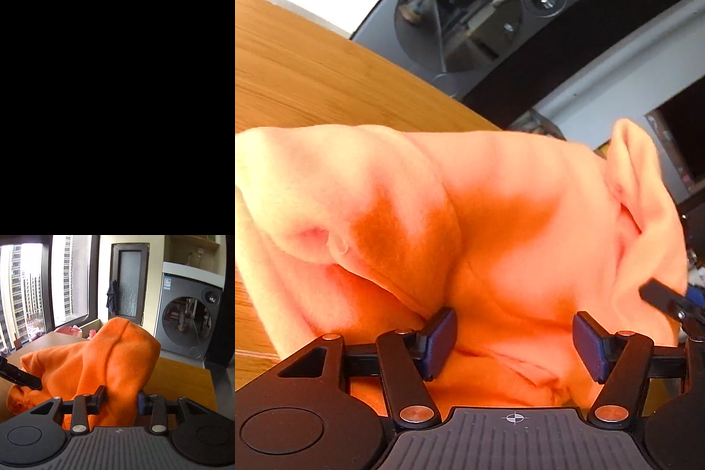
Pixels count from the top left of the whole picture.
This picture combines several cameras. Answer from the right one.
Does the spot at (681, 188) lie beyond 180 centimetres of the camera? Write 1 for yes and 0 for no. 1
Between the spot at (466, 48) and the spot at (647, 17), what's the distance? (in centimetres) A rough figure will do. 92 centimetres
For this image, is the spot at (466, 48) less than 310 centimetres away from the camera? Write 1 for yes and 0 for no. 1
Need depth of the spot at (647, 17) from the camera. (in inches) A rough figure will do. 47 inches
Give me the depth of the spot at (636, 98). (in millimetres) 2172 millimetres
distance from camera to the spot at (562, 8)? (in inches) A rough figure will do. 45 inches
